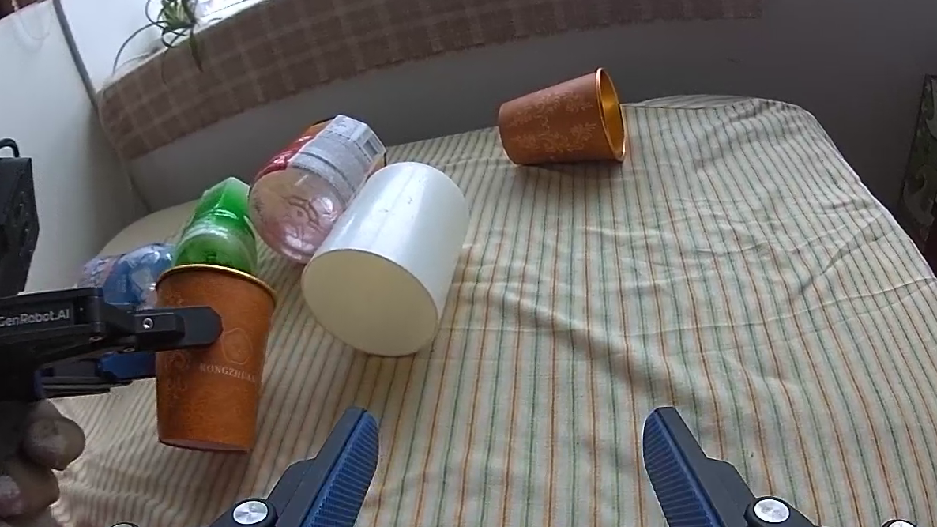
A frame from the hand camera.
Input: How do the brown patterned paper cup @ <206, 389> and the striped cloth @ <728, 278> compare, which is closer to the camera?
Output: the brown patterned paper cup
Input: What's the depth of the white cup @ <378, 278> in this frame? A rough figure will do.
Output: 22cm
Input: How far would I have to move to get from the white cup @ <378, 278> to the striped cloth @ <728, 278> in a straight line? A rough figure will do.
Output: 18cm
